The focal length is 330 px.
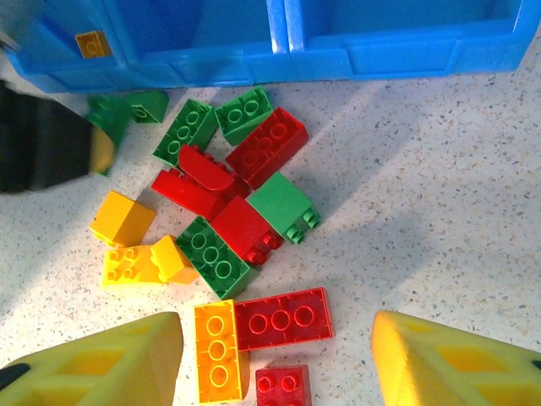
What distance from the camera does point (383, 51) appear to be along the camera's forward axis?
232mm

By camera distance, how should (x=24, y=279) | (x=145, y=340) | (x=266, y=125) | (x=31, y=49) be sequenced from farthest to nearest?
(x=31, y=49), (x=24, y=279), (x=266, y=125), (x=145, y=340)

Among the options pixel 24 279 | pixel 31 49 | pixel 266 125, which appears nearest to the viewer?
pixel 266 125

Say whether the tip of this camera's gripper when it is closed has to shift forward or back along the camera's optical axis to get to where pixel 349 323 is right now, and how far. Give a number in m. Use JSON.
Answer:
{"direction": "forward", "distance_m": 0.132}

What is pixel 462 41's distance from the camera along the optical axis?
209mm

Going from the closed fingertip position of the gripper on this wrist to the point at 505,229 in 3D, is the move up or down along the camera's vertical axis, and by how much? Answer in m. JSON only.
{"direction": "up", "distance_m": 0.019}

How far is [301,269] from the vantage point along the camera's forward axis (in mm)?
247

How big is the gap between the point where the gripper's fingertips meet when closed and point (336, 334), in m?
0.15

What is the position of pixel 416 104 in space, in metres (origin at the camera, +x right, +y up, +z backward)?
(0.114, 0.081, -0.260)

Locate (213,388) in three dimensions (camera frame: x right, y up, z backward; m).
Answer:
(-0.038, -0.120, -0.217)

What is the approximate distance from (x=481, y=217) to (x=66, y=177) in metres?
0.28

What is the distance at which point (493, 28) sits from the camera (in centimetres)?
20.2

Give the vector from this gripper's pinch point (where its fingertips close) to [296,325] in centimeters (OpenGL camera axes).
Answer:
(1.5, -4.3, -12.3)

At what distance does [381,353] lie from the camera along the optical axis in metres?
0.09

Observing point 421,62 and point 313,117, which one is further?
point 313,117

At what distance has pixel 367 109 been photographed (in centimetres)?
27.2

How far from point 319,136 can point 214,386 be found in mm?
204

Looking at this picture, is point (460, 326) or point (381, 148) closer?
point (460, 326)

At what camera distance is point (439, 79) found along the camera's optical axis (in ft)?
0.86

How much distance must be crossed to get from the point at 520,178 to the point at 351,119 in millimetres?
126

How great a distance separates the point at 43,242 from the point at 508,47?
428 millimetres

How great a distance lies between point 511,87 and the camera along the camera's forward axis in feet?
0.79

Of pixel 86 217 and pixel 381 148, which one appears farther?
pixel 86 217

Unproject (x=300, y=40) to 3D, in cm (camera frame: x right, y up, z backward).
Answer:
(2.1, 11.9, -23.5)

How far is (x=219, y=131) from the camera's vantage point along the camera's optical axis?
1.024 ft

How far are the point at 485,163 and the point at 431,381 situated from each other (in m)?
0.22

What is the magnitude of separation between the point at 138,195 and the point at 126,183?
2.2cm
